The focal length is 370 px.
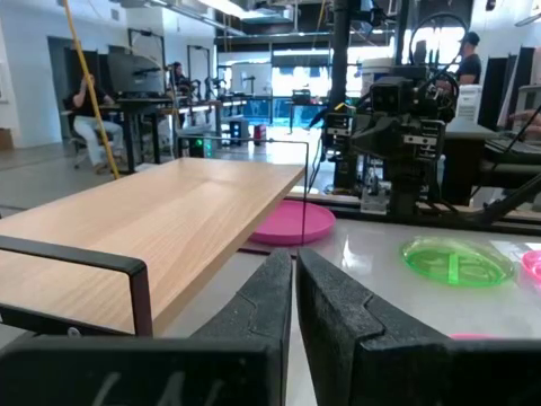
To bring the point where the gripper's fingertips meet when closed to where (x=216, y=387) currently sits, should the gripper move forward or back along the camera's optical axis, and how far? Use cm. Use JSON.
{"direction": "back", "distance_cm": 7.5}

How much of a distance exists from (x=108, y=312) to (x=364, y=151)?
425 millimetres

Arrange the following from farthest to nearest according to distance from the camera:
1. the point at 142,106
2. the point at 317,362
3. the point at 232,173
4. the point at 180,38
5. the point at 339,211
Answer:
the point at 180,38
the point at 142,106
the point at 339,211
the point at 232,173
the point at 317,362

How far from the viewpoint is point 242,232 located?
28.7 cm

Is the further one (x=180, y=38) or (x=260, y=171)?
(x=180, y=38)

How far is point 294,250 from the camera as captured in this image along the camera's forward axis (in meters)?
0.598

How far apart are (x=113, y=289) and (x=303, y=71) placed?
188.98 inches

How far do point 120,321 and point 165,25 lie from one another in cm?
552.5

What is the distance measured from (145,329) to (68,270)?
0.282ft

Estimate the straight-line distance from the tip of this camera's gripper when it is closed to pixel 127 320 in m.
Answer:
0.105

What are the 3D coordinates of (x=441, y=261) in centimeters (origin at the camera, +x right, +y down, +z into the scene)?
(25.9, 8.8, 55.8)

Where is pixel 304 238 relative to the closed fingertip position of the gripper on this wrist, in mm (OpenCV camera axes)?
(50, 40, 507)

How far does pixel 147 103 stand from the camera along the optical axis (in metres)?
4.138

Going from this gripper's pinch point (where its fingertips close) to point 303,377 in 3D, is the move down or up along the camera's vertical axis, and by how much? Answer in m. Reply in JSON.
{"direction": "down", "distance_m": 0.140}

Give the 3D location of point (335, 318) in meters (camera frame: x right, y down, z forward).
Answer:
(0.012, 0.021, 0.067)

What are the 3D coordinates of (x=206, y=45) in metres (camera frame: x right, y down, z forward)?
(-0.890, -2.191, 5.060)

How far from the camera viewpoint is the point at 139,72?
4265mm

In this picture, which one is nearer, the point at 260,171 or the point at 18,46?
the point at 260,171

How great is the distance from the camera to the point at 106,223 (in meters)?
0.296

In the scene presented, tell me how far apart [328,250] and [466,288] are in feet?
0.670

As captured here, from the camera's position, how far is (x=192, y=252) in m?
0.245

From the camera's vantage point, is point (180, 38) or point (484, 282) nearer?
point (484, 282)

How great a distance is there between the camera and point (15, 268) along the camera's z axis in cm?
21.6

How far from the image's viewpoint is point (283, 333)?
0.201 ft

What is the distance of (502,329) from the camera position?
406 mm

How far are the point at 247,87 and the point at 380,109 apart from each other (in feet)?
14.526

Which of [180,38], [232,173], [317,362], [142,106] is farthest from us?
[180,38]
